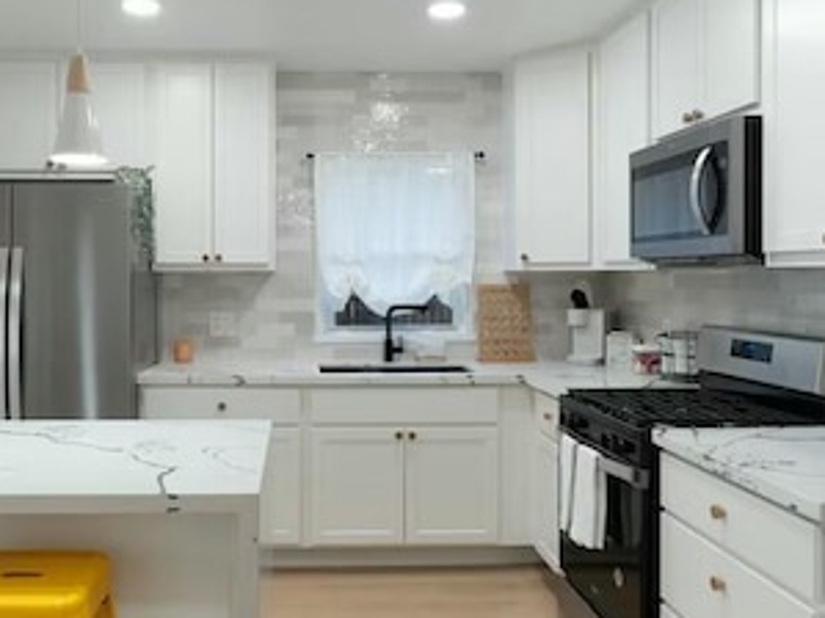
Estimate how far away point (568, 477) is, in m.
2.973
